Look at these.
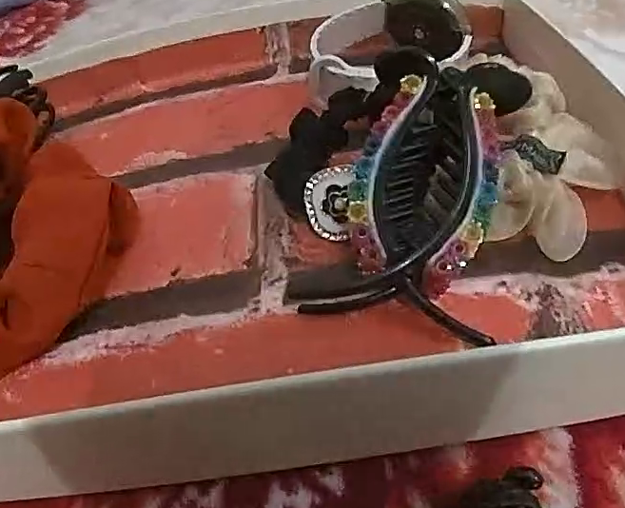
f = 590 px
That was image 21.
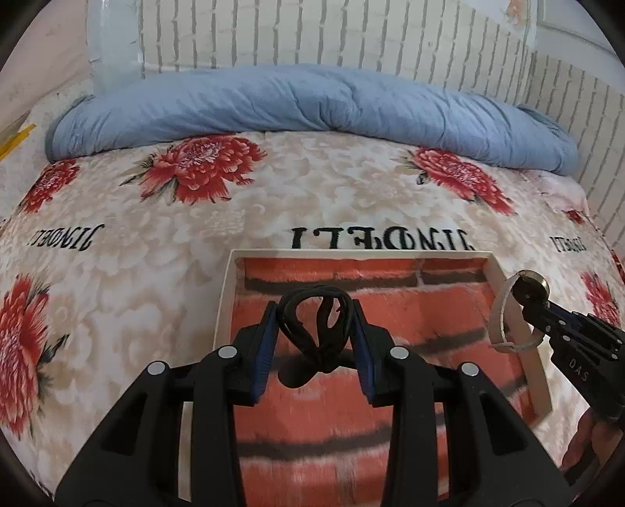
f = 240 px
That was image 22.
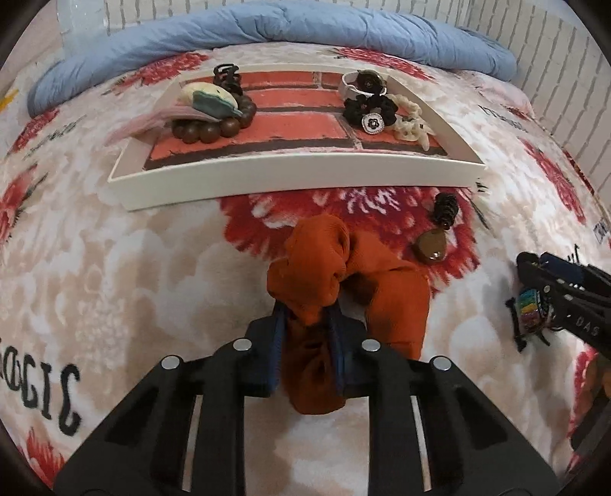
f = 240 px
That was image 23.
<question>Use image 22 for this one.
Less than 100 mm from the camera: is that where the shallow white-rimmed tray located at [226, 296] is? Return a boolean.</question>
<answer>false</answer>
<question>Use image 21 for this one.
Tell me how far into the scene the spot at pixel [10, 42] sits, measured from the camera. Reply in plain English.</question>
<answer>The distance from the camera to the spot at pixel [10, 42] is 490 mm.</answer>
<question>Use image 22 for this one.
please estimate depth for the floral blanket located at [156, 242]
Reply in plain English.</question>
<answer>From the lens, the floral blanket located at [156, 242] is about 263 mm away.</answer>
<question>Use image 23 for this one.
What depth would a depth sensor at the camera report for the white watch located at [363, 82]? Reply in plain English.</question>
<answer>Relative to the camera, the white watch located at [363, 82] sits at a depth of 278 mm.</answer>
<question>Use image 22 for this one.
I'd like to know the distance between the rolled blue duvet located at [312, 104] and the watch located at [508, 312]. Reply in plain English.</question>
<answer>The real-world distance between the rolled blue duvet located at [312, 104] and the watch located at [508, 312] is approximately 537 mm.</answer>
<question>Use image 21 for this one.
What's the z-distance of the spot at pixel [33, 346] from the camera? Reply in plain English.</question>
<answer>The range from the camera to the spot at pixel [33, 346] is 155 mm.</answer>
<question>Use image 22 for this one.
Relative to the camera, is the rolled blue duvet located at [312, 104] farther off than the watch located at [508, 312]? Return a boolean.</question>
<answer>true</answer>
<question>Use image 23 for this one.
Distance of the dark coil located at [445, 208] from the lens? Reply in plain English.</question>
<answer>Measured from the camera, the dark coil located at [445, 208] is 167 mm away.</answer>
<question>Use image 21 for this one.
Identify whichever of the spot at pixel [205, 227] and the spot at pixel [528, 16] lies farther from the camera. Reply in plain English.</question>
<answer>As for the spot at pixel [205, 227] and the spot at pixel [528, 16], the farther away is the spot at pixel [528, 16].</answer>
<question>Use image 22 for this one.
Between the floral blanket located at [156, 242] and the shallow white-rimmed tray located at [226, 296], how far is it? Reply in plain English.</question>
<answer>The direct distance between the shallow white-rimmed tray located at [226, 296] and the floral blanket located at [156, 242] works out to 149 mm.</answer>
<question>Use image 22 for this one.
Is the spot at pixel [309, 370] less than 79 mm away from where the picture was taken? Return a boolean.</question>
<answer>false</answer>
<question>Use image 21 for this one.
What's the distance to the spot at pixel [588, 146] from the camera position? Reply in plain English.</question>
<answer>The distance between the lens and the spot at pixel [588, 146] is 183 mm.</answer>
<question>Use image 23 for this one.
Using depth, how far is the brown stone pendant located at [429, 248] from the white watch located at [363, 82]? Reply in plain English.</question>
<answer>Between the brown stone pendant located at [429, 248] and the white watch located at [363, 82], the distance is 270 mm.</answer>
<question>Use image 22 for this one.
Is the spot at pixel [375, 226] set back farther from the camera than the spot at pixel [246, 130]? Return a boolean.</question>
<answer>false</answer>
